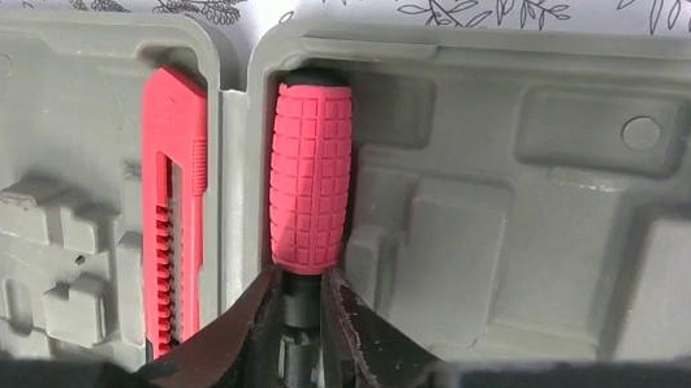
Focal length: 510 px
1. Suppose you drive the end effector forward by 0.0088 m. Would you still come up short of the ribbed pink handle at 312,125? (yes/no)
yes
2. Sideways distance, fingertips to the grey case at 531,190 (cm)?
right 5.9
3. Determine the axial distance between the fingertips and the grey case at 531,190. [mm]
6
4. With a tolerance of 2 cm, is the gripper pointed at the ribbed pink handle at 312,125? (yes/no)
no
